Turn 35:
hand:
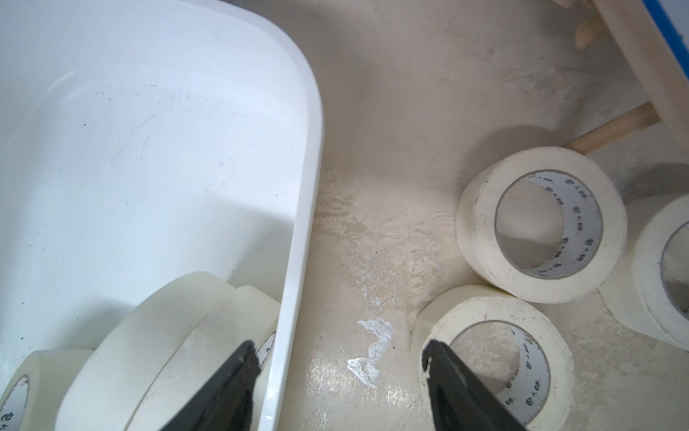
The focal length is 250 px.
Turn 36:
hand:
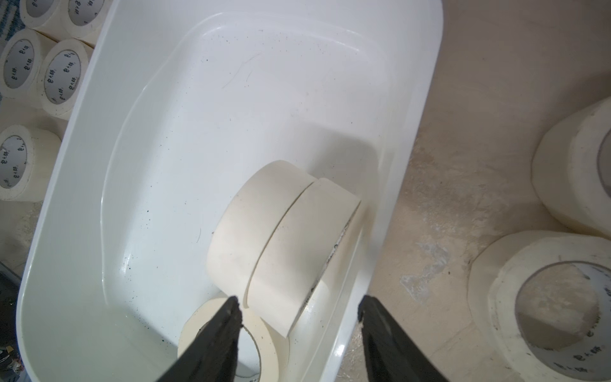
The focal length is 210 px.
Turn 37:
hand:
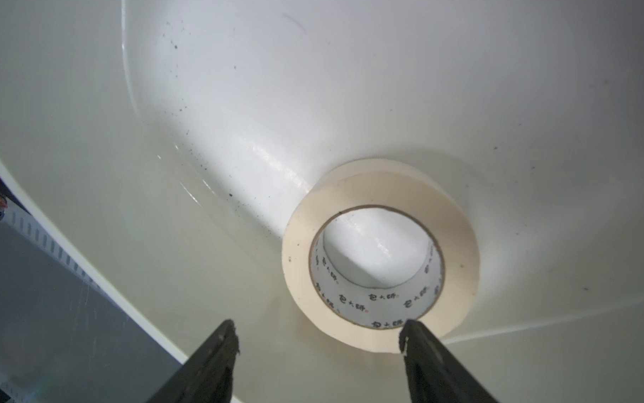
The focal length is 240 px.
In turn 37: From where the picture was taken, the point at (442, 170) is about 149mm away.
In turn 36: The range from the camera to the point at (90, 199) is 260mm.
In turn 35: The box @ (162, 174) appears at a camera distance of 257mm.
